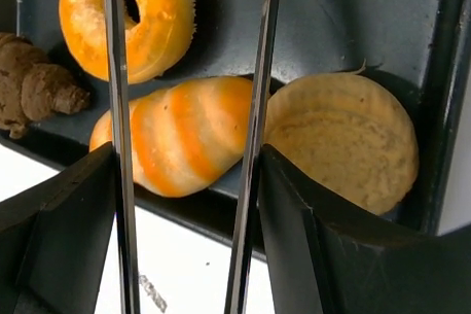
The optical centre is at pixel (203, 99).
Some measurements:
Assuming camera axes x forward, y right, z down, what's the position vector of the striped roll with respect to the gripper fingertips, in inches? (2.0, -0.1, -0.1)
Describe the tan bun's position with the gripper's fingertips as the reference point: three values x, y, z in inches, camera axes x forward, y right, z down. (0.0, 2.3, -0.2)
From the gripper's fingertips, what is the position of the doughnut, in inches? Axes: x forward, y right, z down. (2.2, -1.0, -2.7)
